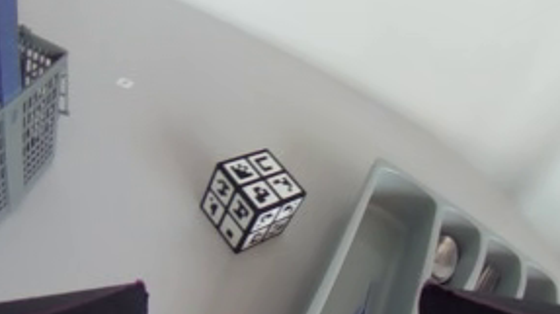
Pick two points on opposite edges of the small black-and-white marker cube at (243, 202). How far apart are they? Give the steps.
Physical size ≈ 8.3 cm
Opposite edges: (214, 225), (287, 170)
Size in pixels = √((287 − 214)² + (225 − 170)²) = 91 px
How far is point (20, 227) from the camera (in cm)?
31.7
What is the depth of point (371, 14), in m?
0.652
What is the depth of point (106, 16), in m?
0.584
